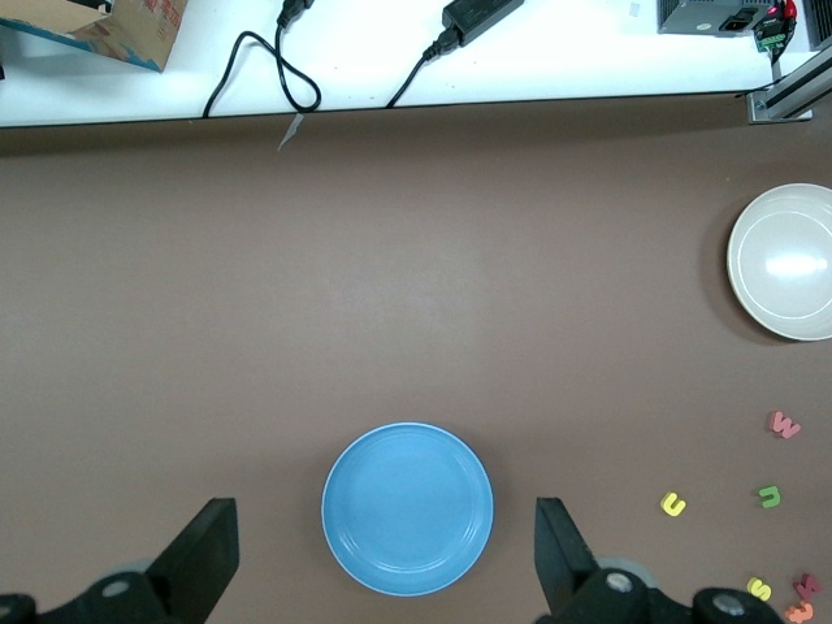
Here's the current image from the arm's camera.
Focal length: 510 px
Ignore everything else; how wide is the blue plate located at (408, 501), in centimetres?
around 19.8 centimetres
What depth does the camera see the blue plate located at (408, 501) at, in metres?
around 0.600 metres
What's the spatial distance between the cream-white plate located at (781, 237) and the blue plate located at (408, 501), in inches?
around 22.8 inches
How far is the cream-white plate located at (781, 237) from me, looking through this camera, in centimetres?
around 64.2 centimetres
